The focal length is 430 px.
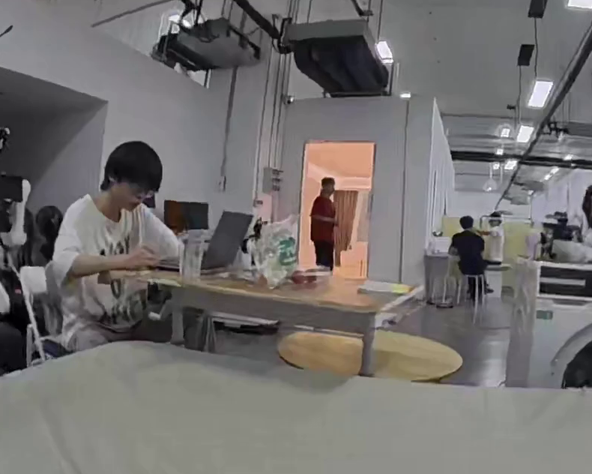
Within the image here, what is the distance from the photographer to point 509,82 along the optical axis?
6.733m

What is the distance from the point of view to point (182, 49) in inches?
221.57

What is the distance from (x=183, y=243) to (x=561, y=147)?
7585mm

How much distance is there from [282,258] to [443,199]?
6.193 metres

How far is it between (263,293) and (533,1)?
6.952m

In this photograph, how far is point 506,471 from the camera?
474 millimetres

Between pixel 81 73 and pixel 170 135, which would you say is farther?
pixel 170 135

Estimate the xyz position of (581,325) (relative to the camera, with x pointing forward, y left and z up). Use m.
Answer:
(1.043, -0.834, -0.256)

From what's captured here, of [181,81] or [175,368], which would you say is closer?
[175,368]

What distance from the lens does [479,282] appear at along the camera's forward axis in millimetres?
5654

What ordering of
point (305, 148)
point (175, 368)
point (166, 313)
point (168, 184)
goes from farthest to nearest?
point (305, 148) → point (168, 184) → point (166, 313) → point (175, 368)

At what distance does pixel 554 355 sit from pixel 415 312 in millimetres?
4167

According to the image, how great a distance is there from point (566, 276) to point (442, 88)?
6927 mm

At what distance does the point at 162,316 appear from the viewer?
1.620m

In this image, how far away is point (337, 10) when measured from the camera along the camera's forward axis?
6555 mm

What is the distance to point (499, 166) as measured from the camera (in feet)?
22.907

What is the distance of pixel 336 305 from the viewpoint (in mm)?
1025

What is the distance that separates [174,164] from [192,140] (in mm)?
516

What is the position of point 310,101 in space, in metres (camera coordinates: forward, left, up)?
(6.632, -0.158, 2.135)

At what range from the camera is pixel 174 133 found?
18.552 feet

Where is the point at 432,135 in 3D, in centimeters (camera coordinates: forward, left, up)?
(612.2, -198.1, 157.2)

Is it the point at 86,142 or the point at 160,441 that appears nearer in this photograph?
the point at 160,441

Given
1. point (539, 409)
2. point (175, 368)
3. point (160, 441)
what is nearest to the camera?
point (160, 441)
